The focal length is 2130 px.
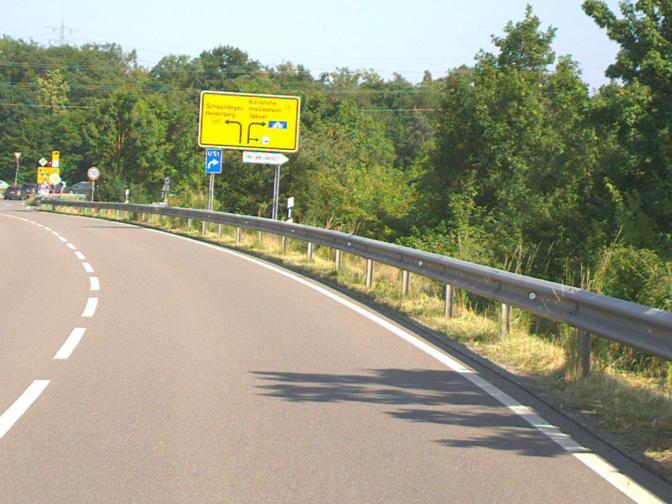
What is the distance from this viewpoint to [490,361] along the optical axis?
717 inches

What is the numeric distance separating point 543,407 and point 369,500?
4506mm

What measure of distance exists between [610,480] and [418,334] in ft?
34.0

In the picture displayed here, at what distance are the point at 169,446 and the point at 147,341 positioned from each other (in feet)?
25.8

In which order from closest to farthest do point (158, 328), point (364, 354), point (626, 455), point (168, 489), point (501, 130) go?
1. point (168, 489)
2. point (626, 455)
3. point (364, 354)
4. point (158, 328)
5. point (501, 130)

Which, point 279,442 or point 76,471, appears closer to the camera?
point 76,471

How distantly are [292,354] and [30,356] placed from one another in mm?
2301

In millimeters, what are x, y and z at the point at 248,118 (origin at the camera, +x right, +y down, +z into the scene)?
(-2807, -4254, 68202)

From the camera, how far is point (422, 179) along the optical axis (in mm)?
61495

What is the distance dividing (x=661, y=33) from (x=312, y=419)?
18168 mm

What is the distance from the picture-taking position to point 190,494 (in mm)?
10494

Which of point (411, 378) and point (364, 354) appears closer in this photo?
point (411, 378)

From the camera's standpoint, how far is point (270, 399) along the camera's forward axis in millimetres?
15039

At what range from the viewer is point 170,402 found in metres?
14.9

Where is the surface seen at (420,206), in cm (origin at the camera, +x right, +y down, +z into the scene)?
(220, -118, 5543)

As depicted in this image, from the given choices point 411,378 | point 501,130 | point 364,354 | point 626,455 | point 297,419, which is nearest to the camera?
point 626,455

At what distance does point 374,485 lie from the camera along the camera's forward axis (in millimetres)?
10881

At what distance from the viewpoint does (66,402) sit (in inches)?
581

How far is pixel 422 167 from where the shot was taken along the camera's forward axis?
61.1 m

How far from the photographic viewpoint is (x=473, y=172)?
50.0 m

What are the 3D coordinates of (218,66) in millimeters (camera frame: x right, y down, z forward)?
(-3750, -5859, 67811)

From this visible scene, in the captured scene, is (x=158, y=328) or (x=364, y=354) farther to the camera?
(x=158, y=328)

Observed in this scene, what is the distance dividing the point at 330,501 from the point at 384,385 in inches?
234
